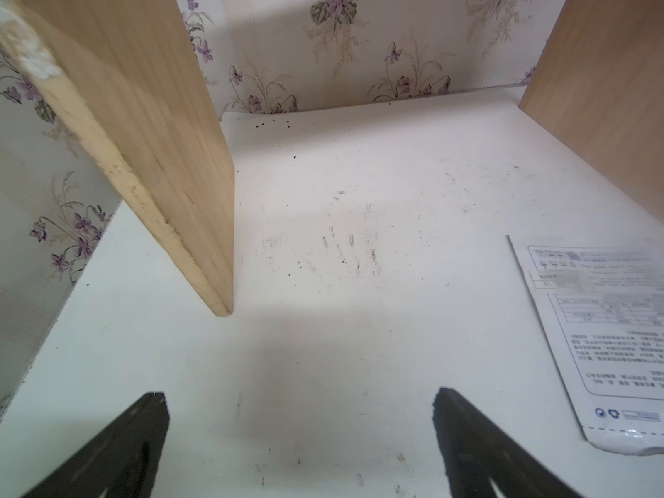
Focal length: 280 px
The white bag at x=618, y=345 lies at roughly 21 centimeters from the camera.
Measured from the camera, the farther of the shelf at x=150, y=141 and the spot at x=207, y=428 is the spot at x=207, y=428.
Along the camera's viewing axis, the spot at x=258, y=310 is 23 centimeters out.
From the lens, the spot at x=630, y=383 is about 20 centimeters away.
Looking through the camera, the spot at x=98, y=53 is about 10 centimeters away.
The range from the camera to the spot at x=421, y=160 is 33 centimeters.
